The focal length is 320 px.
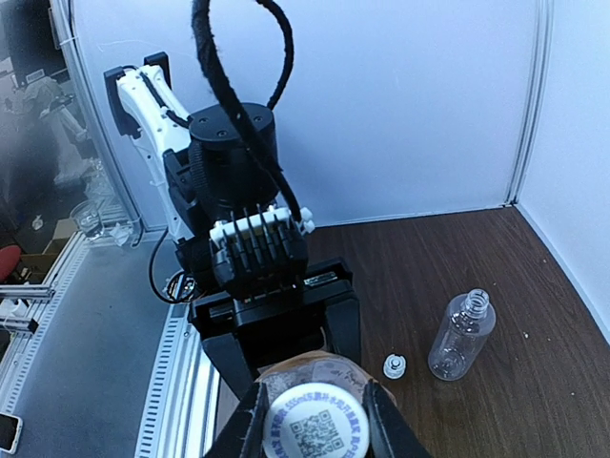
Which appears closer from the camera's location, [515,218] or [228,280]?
[228,280]

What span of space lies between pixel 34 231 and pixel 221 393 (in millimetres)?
2884

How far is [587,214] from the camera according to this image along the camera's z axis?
1.599 ft

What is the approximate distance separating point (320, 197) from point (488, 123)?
43.9 centimetres

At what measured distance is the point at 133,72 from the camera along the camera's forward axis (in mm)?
336

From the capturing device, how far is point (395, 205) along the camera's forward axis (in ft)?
2.556

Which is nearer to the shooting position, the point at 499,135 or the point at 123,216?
the point at 499,135

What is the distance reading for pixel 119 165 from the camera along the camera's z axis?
0.668 meters

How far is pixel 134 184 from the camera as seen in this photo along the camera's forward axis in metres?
0.704

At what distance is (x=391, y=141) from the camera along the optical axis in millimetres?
675

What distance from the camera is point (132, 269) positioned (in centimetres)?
68.5

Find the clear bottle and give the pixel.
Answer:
[462,334]

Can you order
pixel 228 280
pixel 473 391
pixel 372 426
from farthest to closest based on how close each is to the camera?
pixel 473 391 → pixel 228 280 → pixel 372 426

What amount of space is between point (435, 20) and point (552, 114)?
339 millimetres

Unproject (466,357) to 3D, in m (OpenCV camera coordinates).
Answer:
(0.213, 0.177, 0.381)

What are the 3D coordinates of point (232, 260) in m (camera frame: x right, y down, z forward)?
(-0.037, 0.016, 0.150)

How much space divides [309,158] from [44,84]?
0.717m

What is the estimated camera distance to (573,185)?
52.5 centimetres
